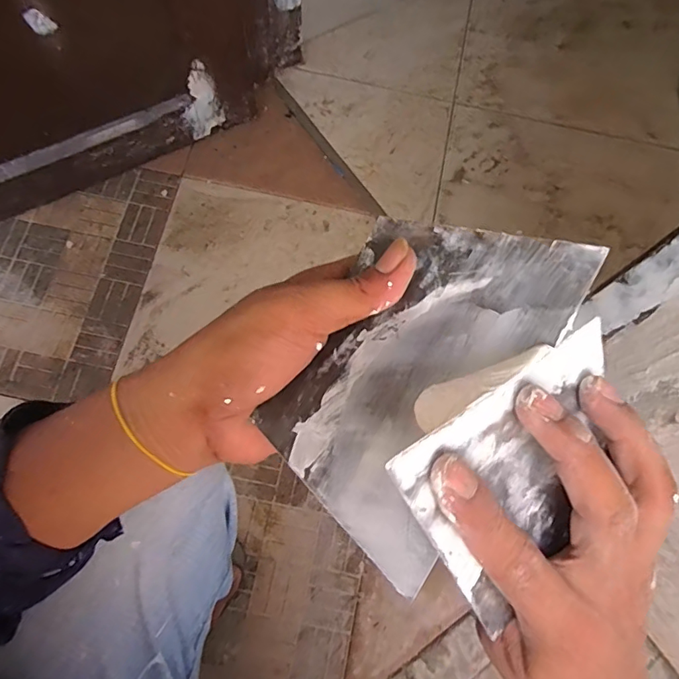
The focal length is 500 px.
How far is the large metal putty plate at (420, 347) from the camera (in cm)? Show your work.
Edge pixels: (606, 246), (407, 598)
Actual size ≈ 16.9 cm
Apparent size = sqrt((606 - 407)^2 + (598 - 246)^2) = 404 px
Depth = focal length * actual size / apparent size = 500 * 16.9 / 404 = 20.9 cm
